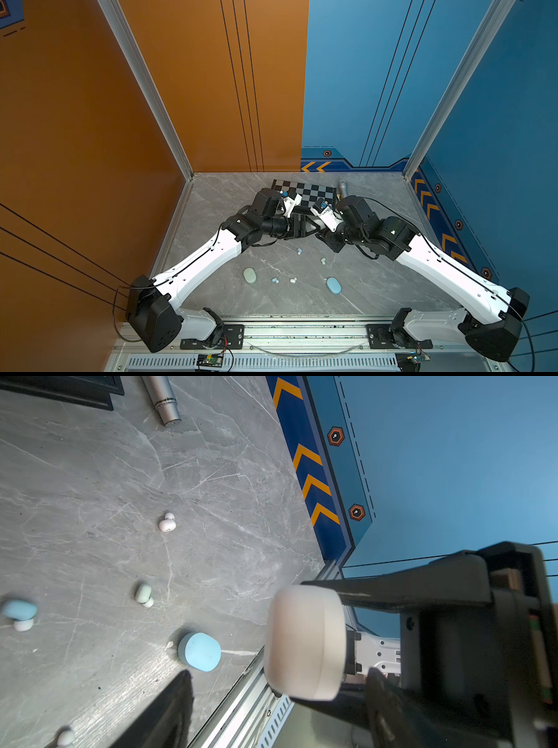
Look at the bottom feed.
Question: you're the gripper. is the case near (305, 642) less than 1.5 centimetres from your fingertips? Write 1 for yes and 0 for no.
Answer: 0

